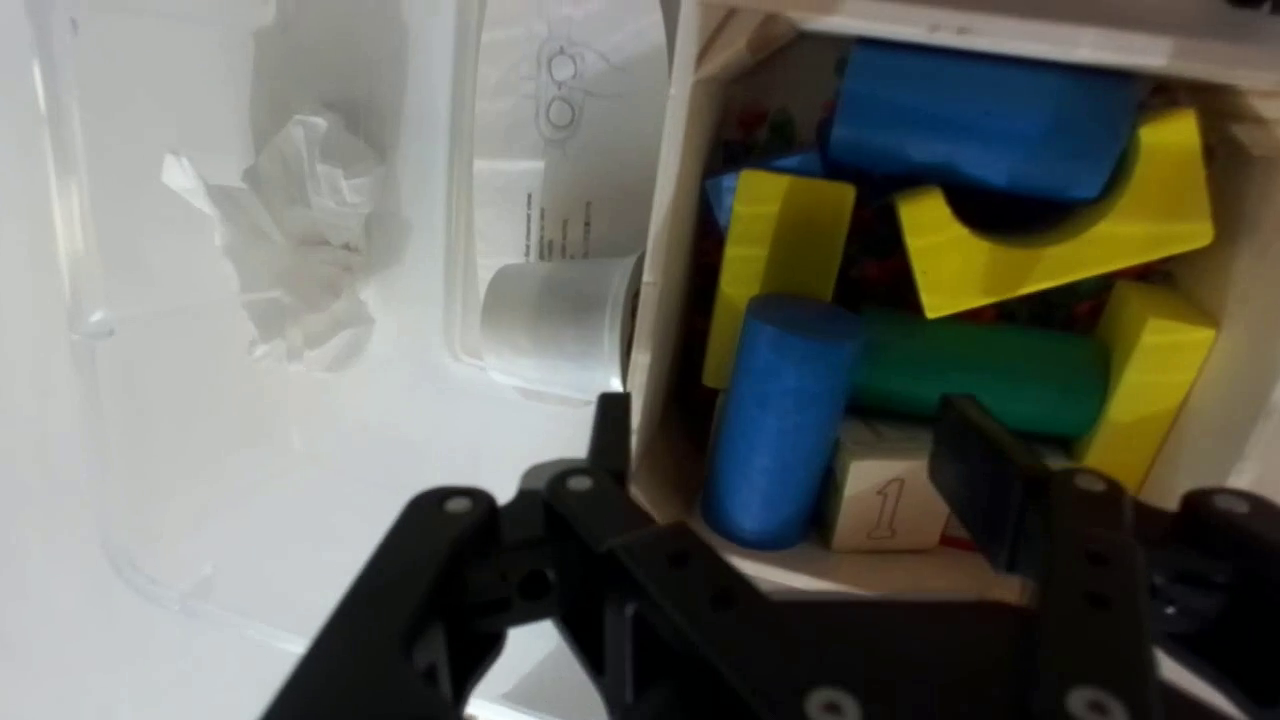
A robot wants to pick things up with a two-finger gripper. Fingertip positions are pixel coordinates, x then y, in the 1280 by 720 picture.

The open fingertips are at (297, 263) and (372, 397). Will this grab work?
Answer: No

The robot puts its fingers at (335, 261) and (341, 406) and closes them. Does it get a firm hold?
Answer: No

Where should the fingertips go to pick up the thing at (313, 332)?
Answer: [[267, 101], [369, 254]]

